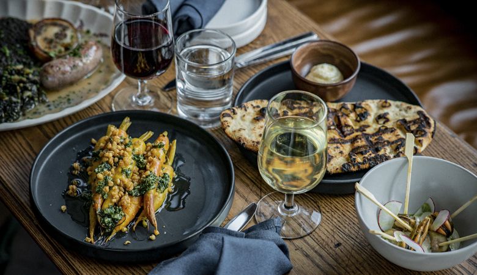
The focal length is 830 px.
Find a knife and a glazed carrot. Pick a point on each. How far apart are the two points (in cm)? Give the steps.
Knife: at (265, 54), depth ≈ 101.1 cm
Glazed carrot: at (156, 170), depth ≈ 83.1 cm
Offset in the image plane ≈ 17.6 cm
Depth offset = 101.1 − 83.1 = 18.0 cm
Total distance = √(offset in the image plane² + depth offset²) = √(17.6² + 18.0²) = 25.2 cm
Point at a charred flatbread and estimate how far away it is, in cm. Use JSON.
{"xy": [345, 131], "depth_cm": 88.5}
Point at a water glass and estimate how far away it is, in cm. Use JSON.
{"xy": [204, 75], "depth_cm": 89.7}
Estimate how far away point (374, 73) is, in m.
0.98
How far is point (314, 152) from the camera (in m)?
0.76
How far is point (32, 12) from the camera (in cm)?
105.6
